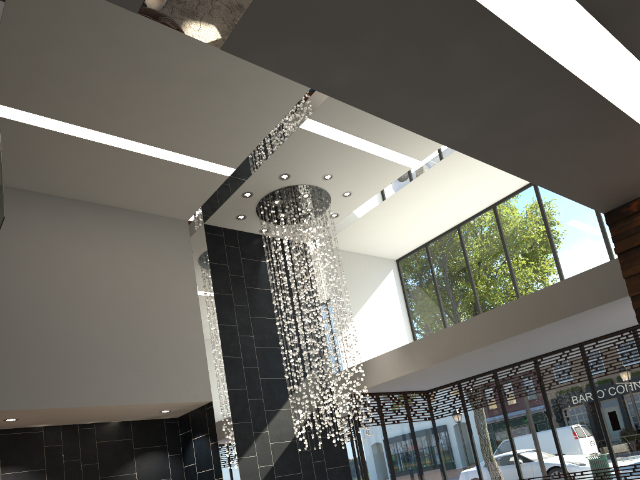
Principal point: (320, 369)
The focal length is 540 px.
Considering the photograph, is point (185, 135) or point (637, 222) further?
point (185, 135)

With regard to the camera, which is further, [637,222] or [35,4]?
[35,4]

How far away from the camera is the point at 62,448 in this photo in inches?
321

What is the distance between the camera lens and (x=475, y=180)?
31.3 feet

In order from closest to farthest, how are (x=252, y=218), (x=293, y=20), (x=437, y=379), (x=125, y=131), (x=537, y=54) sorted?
(x=293, y=20), (x=537, y=54), (x=125, y=131), (x=252, y=218), (x=437, y=379)

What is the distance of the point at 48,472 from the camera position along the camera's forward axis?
7.95 meters

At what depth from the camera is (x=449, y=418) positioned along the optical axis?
11.4m

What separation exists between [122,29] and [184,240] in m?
3.85

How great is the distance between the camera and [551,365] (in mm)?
9618

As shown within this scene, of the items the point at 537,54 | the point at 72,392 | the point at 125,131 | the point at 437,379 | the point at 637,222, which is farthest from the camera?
the point at 437,379

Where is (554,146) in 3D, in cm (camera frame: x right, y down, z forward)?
(127, -121, 293)

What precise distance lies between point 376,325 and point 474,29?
31.0ft

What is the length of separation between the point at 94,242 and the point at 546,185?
668 cm

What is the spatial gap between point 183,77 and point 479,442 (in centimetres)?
824

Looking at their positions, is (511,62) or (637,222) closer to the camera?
(511,62)

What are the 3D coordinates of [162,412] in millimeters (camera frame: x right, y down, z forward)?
(-2550, 703, 8742)

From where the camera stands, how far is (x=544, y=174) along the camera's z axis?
3.22m

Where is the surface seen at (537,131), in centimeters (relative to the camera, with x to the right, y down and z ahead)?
(112, -122, 277)

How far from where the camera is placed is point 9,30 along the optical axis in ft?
16.9

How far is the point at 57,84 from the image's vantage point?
5.86 meters

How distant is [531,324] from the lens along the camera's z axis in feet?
24.7

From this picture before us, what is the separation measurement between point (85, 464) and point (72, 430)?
1.82 feet

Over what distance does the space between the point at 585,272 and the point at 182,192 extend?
232 inches
